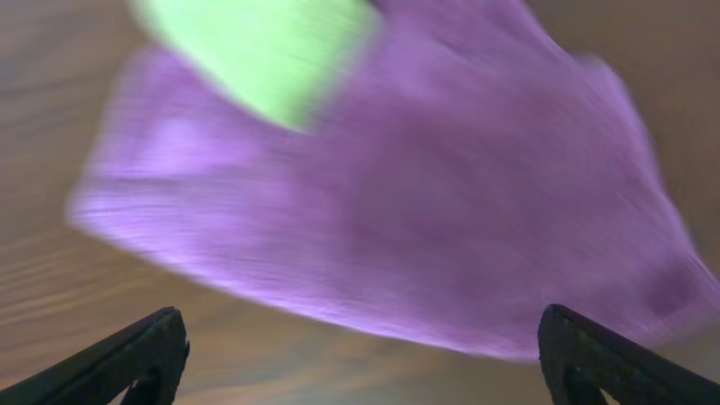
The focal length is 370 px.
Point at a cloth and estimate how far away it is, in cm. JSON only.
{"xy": [466, 207], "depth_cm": 18.5}
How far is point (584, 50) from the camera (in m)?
0.20
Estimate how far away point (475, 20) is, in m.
0.20
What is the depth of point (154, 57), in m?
0.24
